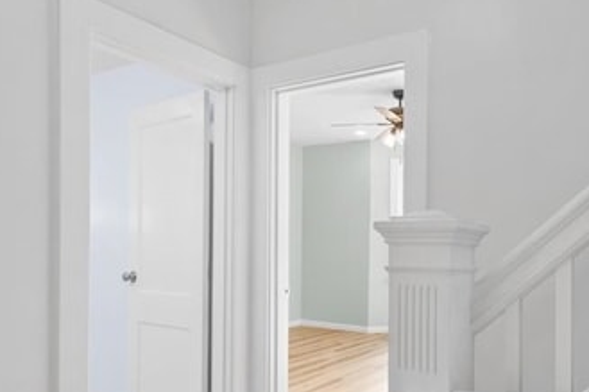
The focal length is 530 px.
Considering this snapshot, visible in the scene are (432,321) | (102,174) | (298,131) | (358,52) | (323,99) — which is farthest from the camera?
(298,131)

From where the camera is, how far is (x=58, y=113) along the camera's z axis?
2.13 metres

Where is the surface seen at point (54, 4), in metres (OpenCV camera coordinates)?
(-0.83, -0.67, 2.15)

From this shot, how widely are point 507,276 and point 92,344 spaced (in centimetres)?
349

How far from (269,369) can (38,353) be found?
3.65ft

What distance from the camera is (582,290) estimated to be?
183 cm

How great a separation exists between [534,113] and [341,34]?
101cm

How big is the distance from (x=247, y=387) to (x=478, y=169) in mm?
1630

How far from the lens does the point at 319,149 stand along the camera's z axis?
755 cm

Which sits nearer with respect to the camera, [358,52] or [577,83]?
[577,83]

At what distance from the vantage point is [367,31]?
2.50 meters

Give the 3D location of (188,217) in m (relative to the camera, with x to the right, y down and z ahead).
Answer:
(-0.55, 0.13, 3.00)

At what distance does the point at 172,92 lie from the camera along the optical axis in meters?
3.53

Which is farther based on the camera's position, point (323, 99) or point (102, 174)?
point (323, 99)

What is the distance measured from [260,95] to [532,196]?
1.48 metres

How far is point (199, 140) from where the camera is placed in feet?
9.77

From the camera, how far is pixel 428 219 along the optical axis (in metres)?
0.95

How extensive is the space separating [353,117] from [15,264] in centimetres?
439

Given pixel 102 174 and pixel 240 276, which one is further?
pixel 102 174

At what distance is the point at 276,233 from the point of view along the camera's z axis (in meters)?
2.82

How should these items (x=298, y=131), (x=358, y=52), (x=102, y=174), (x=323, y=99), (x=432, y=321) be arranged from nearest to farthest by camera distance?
1. (x=432, y=321)
2. (x=358, y=52)
3. (x=102, y=174)
4. (x=323, y=99)
5. (x=298, y=131)

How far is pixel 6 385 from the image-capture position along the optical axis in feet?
6.29

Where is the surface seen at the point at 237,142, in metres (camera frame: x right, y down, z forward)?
(-0.27, -0.26, 2.82)
